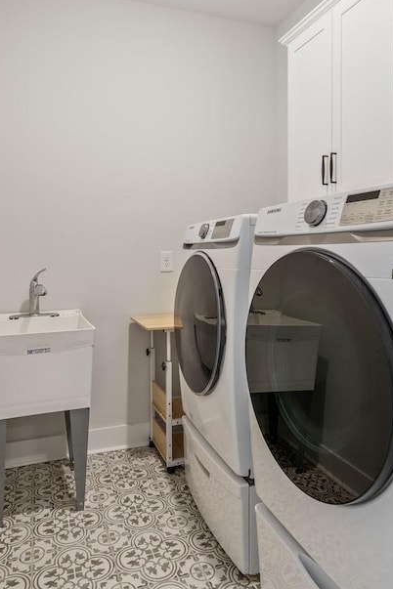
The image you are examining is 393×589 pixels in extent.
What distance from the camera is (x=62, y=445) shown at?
2462 millimetres

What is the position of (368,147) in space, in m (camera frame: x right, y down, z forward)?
(0.57, -0.49, 1.40)

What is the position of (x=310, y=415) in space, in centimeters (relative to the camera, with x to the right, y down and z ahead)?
(27, 28, 108)

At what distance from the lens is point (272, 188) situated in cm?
285

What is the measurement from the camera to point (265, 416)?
1.28 metres

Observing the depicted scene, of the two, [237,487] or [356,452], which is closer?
[356,452]

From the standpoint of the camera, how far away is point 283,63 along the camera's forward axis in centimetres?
265

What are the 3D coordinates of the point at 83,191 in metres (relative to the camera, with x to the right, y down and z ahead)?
(-0.65, -0.60, 2.37)

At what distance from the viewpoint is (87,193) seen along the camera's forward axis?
2.38 meters

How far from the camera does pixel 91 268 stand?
2434mm

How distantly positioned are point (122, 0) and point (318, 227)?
2161 millimetres

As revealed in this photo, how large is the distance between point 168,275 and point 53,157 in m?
0.97

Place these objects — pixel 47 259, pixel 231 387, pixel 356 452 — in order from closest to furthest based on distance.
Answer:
pixel 356 452, pixel 231 387, pixel 47 259

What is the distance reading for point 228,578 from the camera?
163 centimetres

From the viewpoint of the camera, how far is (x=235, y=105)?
2.67 meters

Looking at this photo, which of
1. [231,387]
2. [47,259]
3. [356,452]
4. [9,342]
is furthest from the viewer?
[47,259]

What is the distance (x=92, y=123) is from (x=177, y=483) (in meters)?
1.98

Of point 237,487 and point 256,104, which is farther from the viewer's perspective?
point 256,104

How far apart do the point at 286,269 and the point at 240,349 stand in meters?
0.42

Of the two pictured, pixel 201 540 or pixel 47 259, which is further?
pixel 47 259

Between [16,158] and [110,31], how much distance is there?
0.94 meters

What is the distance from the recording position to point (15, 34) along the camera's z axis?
6.96 ft

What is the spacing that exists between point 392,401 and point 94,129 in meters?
2.13
